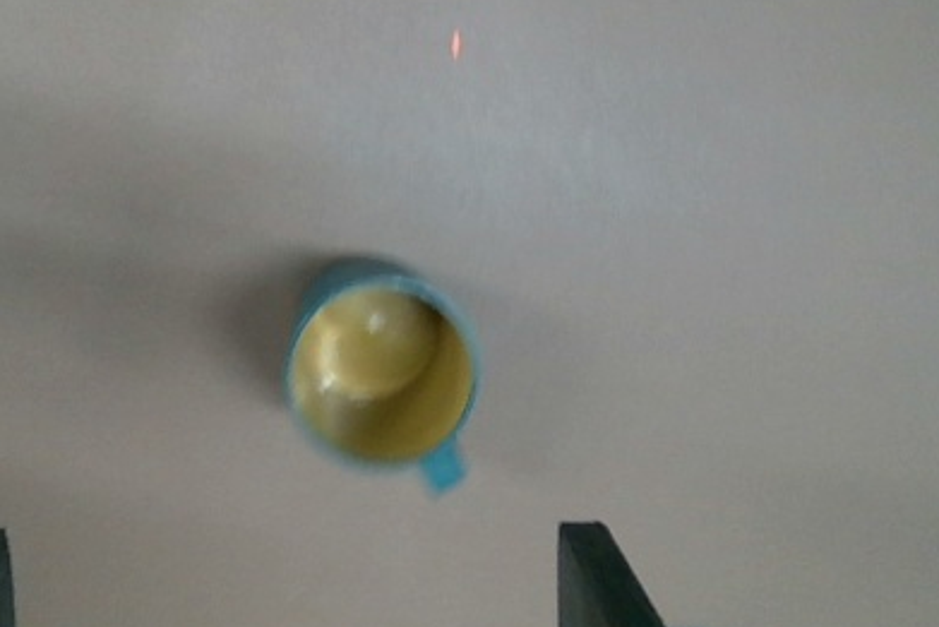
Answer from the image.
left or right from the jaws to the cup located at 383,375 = right
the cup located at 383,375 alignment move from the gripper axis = right by 3.2 centimeters, down by 6.5 centimeters
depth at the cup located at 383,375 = 47.9 centimeters
